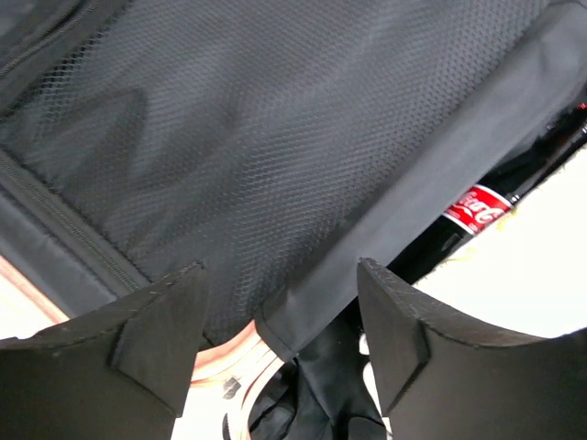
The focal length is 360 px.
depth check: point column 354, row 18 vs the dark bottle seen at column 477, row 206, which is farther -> dark bottle seen at column 477, row 206
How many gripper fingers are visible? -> Two
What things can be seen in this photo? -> A dark mesh fabric item with smooth edging, a dark bottle with a red label, some black material, a pale surface and two dark gripper fingers.
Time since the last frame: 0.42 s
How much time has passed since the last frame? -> 0.42 s have passed since the last frame.
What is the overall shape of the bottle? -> Long and roughly cylindrical
